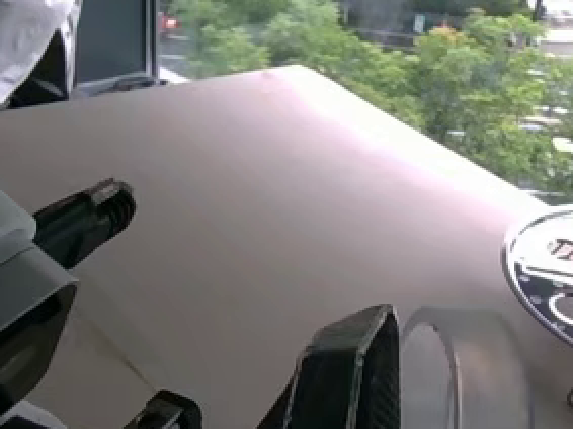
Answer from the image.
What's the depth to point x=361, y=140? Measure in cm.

75.4 cm

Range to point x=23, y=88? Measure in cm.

98.4 cm

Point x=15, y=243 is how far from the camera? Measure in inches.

5.4 in

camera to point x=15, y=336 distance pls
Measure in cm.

13.9 cm

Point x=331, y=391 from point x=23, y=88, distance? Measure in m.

0.971 m

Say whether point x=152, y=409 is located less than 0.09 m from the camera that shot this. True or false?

false

